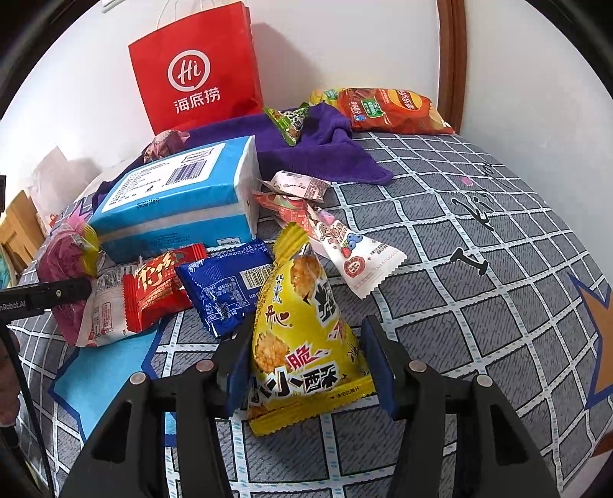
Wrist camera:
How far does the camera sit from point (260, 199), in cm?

Maybe 17.7 cm.

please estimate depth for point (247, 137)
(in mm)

It's roughly 180 mm from the lens.

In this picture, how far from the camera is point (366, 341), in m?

Point (366, 341) sits about 0.096 m away.

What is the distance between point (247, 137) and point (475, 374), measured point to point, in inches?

Roughly 9.3 in in a straight line.

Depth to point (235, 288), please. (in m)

Around 0.127 m.

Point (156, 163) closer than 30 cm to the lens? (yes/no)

Yes

